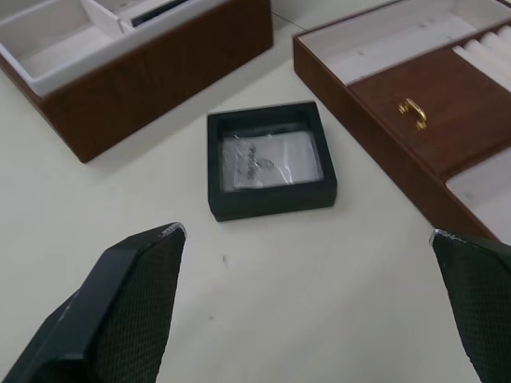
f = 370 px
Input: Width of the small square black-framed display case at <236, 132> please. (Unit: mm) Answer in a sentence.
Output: The width of the small square black-framed display case at <236, 132> is 66 mm.
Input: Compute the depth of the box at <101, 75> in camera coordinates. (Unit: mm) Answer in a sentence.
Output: Seen from the camera, the box at <101, 75> lies at a depth of 202 mm.
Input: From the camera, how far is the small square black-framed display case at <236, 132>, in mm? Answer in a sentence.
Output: Judging by eye, the small square black-framed display case at <236, 132> is 221 mm from the camera.
